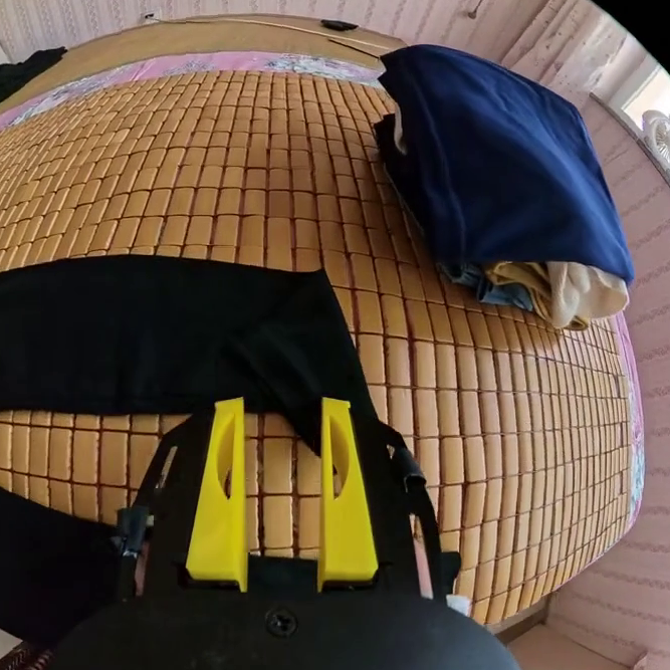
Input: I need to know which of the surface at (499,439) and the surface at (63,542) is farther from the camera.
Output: the surface at (499,439)
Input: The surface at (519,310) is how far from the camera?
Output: 26.9 centimetres
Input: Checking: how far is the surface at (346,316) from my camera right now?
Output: 20.4 centimetres
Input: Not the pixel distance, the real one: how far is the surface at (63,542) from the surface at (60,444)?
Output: 6.9 centimetres
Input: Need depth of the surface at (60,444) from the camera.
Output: 11.6 centimetres
